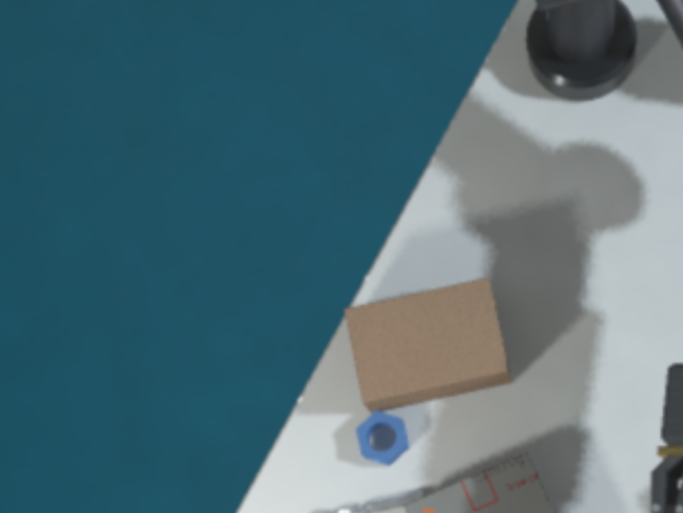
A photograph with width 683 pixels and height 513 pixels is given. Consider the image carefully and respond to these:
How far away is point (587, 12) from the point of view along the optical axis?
3.552 feet

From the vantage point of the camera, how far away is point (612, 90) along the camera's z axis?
1.19m

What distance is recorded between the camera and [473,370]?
1.11 meters

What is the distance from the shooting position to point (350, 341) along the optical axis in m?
1.18

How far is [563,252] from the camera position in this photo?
1175mm

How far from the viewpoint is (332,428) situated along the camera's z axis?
3.831 ft

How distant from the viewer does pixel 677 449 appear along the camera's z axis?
0.98 m

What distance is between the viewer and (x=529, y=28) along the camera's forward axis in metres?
1.19
